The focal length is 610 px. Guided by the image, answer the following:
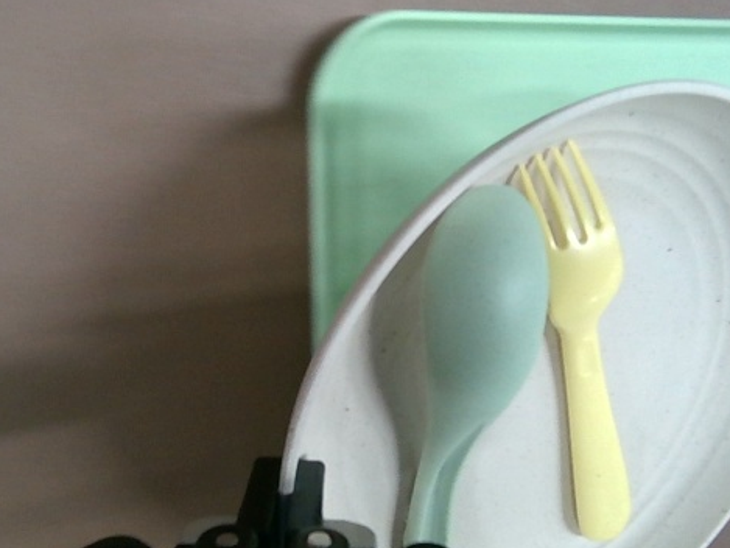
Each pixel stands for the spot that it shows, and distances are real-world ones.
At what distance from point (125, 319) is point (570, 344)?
0.499ft

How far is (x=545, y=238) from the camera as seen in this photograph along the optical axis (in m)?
0.162

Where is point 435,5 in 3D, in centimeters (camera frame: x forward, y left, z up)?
(23.1, -2.6, 10.1)

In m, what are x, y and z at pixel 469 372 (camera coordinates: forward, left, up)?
(0.155, -0.026, -0.025)

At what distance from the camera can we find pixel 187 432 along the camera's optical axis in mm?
237

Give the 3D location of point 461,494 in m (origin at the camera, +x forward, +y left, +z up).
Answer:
(0.185, -0.029, -0.068)

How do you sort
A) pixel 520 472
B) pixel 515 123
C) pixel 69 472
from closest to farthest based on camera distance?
pixel 520 472 < pixel 69 472 < pixel 515 123

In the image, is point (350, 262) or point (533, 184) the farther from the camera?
point (350, 262)

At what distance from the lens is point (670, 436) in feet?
0.718

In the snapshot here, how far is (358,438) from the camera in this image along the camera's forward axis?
159 mm

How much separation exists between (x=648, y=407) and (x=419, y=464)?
9.2 centimetres

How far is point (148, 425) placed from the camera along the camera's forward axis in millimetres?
230

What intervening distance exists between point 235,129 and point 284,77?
0.026m

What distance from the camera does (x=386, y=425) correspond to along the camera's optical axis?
164 millimetres

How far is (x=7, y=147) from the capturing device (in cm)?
18.4

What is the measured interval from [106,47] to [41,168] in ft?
0.146

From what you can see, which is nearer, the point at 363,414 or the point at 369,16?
the point at 363,414

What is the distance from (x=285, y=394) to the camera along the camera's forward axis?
251 millimetres

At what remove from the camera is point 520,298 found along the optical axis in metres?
0.149

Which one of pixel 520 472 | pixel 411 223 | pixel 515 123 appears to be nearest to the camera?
pixel 411 223

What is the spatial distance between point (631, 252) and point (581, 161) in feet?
0.146

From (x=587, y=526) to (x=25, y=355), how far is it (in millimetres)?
204
